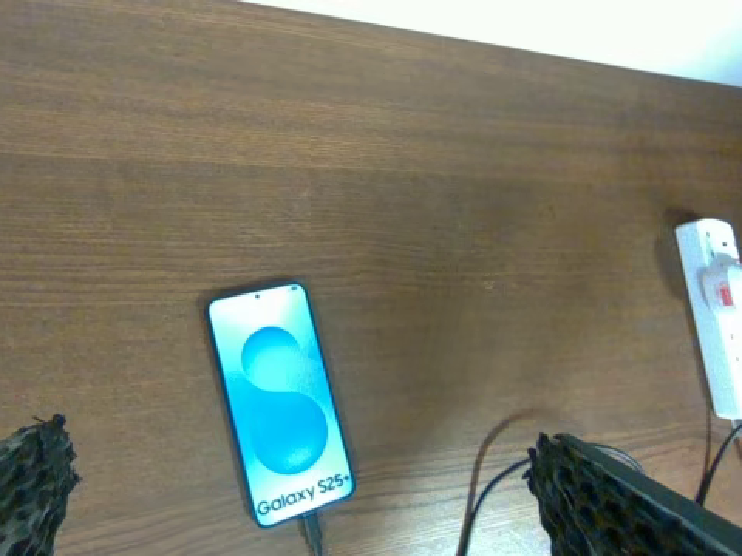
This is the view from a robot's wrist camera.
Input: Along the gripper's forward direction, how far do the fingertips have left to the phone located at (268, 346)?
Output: 22.7 cm
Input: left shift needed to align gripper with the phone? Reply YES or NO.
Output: YES
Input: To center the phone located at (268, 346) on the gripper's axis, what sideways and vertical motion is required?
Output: left: 3.0 cm / down: 12.7 cm
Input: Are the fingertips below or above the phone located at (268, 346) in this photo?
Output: below
